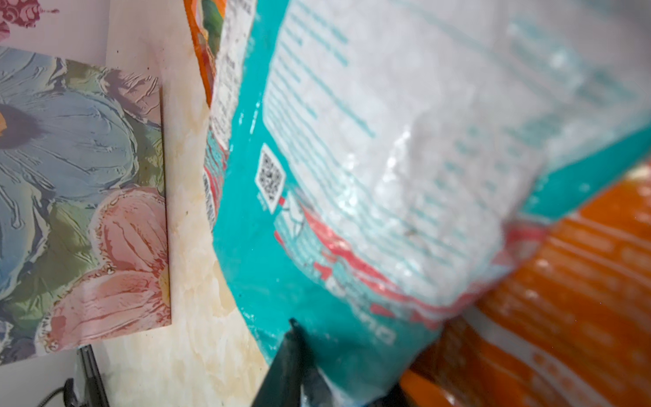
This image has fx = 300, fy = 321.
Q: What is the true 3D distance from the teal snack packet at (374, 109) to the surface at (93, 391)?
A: 53.2 cm
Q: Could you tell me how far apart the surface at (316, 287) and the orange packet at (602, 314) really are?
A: 5.7 cm
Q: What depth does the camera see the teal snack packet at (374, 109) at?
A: 5.4 cm
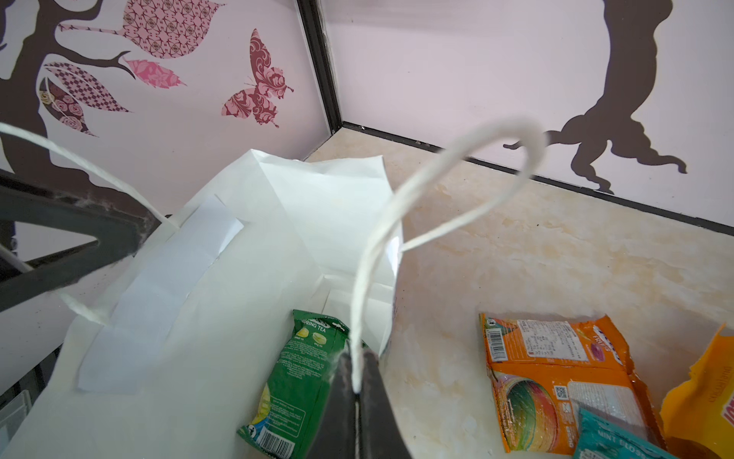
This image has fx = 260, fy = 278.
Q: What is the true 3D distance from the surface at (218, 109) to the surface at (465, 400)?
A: 61.9 cm
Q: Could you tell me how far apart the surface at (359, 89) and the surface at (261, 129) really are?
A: 26.5 cm
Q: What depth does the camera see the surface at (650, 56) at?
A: 35.0 cm
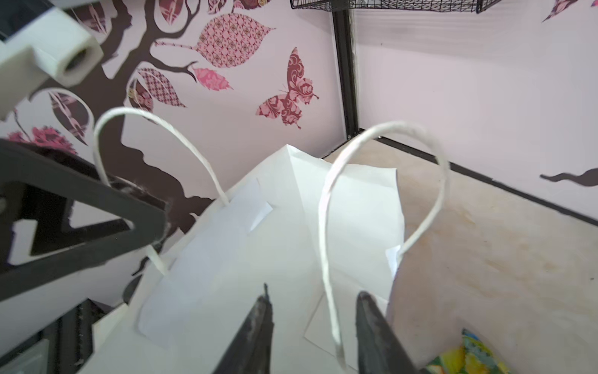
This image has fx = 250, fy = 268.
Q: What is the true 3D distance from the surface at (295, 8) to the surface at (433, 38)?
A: 28.9 cm
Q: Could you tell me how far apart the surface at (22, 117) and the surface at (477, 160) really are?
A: 80.2 cm
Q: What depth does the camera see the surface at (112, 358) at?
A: 16.9 cm
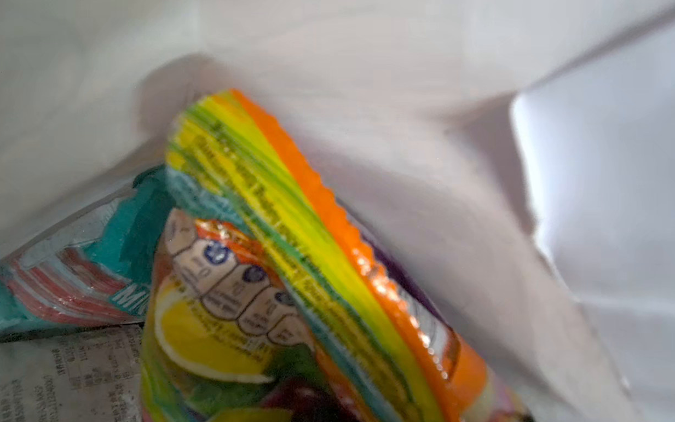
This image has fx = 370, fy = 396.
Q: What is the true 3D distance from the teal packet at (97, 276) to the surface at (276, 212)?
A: 10.2 cm
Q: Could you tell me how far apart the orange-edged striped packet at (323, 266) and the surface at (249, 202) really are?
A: 1.6 cm
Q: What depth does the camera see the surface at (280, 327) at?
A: 8.2 cm
